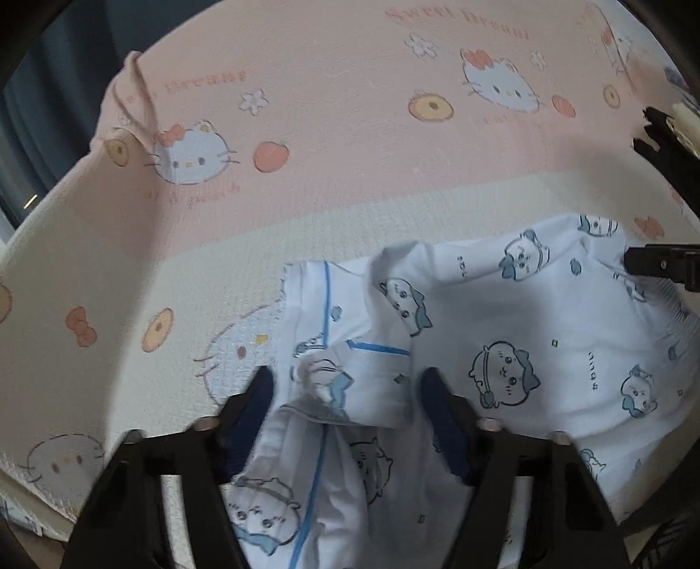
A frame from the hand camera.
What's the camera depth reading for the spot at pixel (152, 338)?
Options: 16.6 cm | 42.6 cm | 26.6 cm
26.6 cm
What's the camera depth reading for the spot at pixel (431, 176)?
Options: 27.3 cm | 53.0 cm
27.3 cm
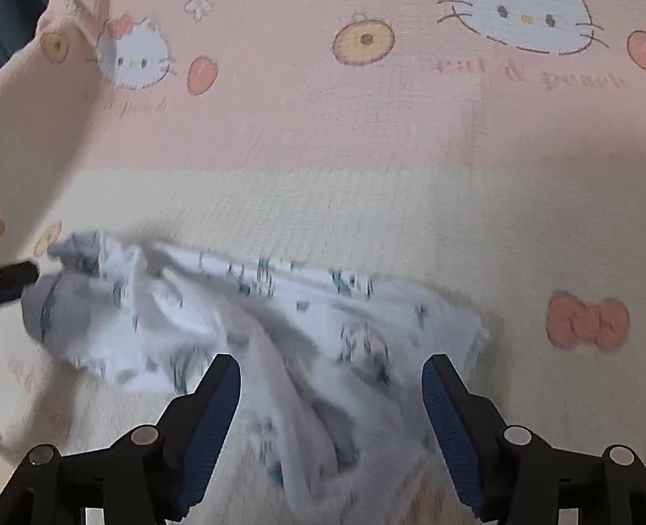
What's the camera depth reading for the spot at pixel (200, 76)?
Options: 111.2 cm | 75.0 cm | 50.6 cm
50.6 cm
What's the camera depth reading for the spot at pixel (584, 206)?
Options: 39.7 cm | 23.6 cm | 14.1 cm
23.6 cm
